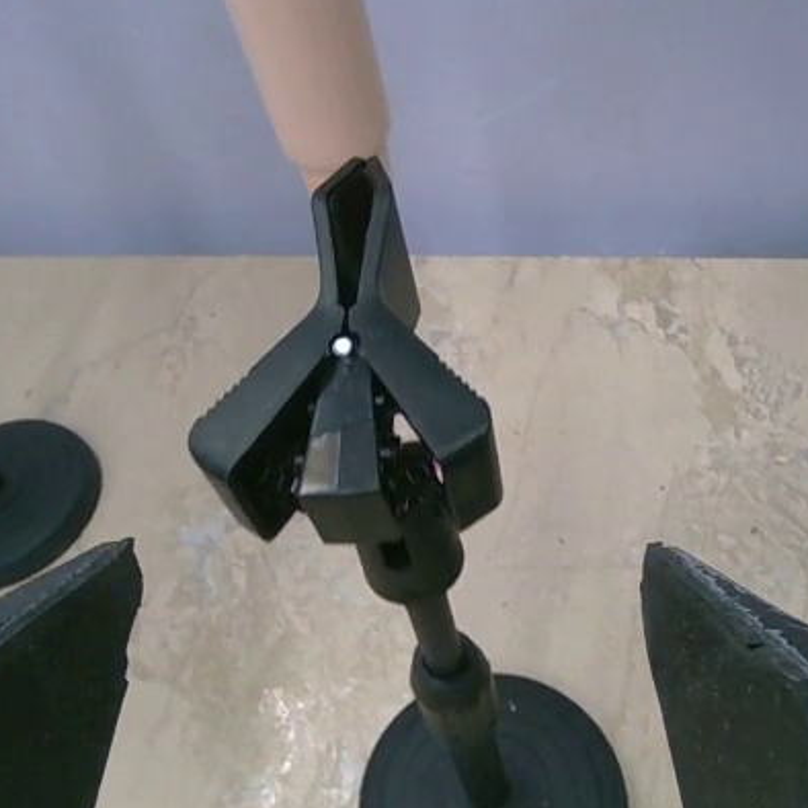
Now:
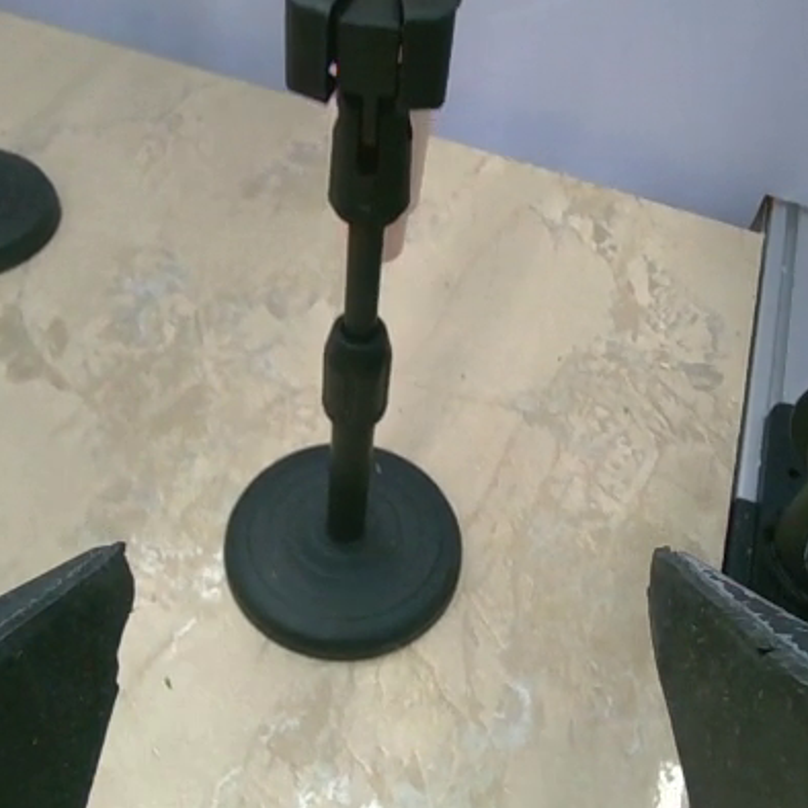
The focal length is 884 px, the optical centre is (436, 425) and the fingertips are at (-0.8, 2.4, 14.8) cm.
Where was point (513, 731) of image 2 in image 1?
out of view
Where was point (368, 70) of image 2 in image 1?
[354, 527]
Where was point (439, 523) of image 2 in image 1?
[592, 763]
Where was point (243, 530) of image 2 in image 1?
out of view
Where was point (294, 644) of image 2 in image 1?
out of view
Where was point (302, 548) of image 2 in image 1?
out of view
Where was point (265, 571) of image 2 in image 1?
out of view
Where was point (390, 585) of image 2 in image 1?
out of view
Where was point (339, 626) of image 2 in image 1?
out of view
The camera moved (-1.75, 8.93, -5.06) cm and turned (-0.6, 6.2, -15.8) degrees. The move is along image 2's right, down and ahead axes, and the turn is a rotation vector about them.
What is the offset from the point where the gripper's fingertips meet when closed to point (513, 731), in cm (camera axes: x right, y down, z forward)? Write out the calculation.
In image 1: out of view, so can't triangulate
Depth by eye ≈ 37.5 cm
Right of the camera = (x - centre x) · depth / focal length = (513 - 436) · 37.5 / 884 = 3.3 cm
Down from the camera = (y - centre y) · depth / focal length = (731 - 425) · 37.5 / 884 = 13.0 cm
Offset = (right, down, depth) - fingertips = (3.3, 13.0, 37.5) - (-0.8, 2.4, 14.8) = (4.1, 10.6, 22.7) cm
Would the fingertips close on that exact spot? no
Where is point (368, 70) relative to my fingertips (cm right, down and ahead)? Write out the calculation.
In image 1: (354, 527)
Lens distortion: small
Without the rotation = (354, 527) rotated by (0.6, -6.2, 15.8) degrees = (233, 480)
Disparity in y = 480 - 70 = 410 px
Pixels from centre = 480 - 425 = 55 px
Depth = (focal length · move down - pixels from centre · move ahead) / disparity = (884 · 8.93 - 55 · (-5.06)) / 410 = (7894.12 - (-278.3)) / 410 = 8172.42 / 410 = 19.9 cm
Right of the camera = (x - centre x) · depth / focal length = (368 - 436) · 19.9 / 884 = -1.5 cm
Down from the camera = (y - centre y) · depth / focal length = (70 - 425) · 19.9 / 884 = -8.0 cm
Offset = (right, down, depth) - fingertips = (-1.5, -8.0, 19.9) - (-0.8, 2.4, 14.8) = (-0.7, -10.4, 5.1) cm
Would the fingertips close on that exact spot? no
